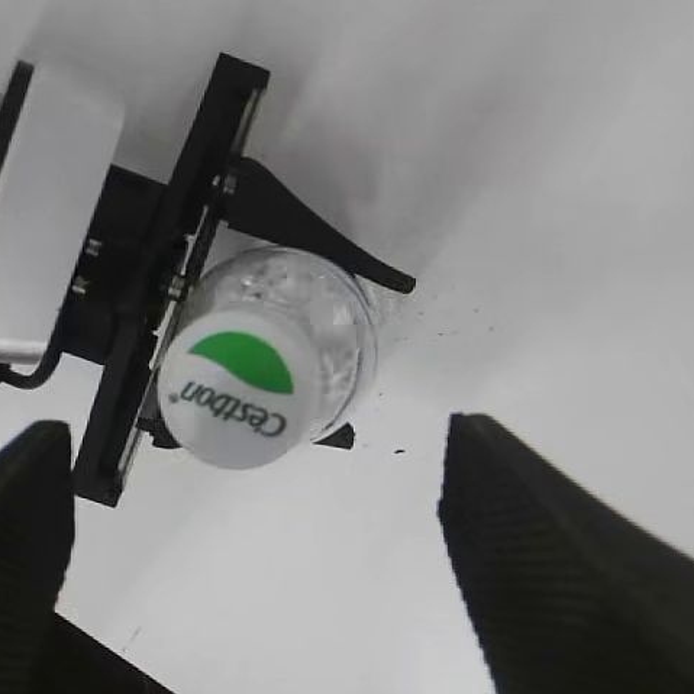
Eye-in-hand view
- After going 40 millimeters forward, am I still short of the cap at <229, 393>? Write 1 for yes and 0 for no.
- 0
